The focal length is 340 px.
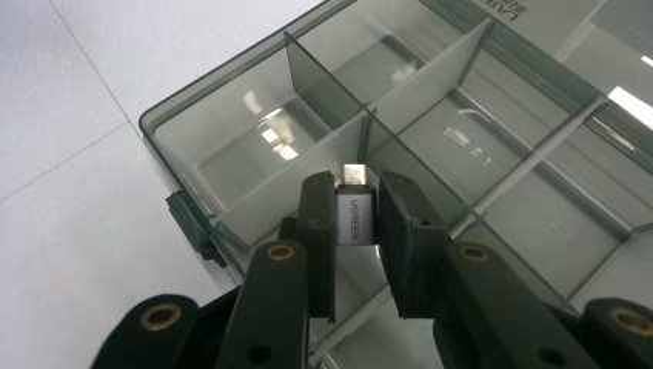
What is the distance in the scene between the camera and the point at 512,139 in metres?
0.15

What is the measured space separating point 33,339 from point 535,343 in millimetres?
171

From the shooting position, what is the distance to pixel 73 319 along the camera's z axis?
5.21 inches

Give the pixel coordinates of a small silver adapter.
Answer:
(354, 219)

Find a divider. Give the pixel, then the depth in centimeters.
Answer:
(319,85), 13.3 centimeters

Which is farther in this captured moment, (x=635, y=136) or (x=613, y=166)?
(x=613, y=166)

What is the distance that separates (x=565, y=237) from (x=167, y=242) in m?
0.17

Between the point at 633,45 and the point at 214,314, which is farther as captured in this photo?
the point at 633,45

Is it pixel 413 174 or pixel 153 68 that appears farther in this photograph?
pixel 153 68

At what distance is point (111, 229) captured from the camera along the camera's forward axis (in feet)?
0.48

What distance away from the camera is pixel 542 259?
0.13 metres

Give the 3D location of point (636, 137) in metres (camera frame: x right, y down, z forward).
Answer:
(0.105, -0.016, 0.112)

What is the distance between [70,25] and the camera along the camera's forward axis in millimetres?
189

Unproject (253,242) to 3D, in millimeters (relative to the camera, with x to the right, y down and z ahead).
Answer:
(-29, 23, 134)

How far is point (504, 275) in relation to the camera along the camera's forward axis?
61mm

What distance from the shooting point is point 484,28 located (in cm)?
12.7

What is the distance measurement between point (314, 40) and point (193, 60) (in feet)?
0.22

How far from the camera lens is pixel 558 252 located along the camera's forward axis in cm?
13.4

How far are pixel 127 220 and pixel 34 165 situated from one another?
0.06 meters
